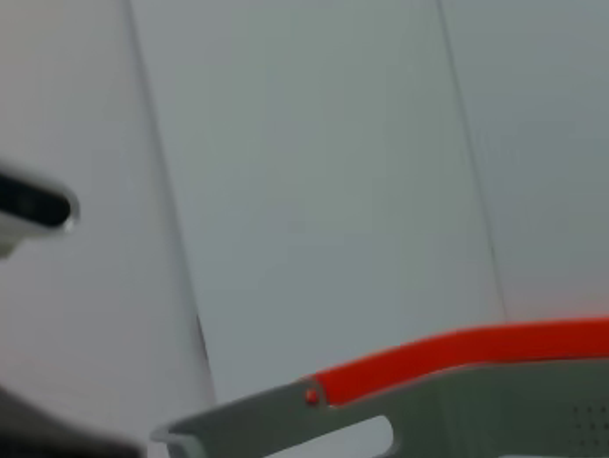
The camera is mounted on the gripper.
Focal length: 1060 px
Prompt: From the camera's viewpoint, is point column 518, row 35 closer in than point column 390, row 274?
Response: yes

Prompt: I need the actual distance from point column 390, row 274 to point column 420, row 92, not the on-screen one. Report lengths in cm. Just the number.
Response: 14.6

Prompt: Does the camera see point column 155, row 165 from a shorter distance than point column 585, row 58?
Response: no

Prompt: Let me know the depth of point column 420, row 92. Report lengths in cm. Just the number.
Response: 75.6

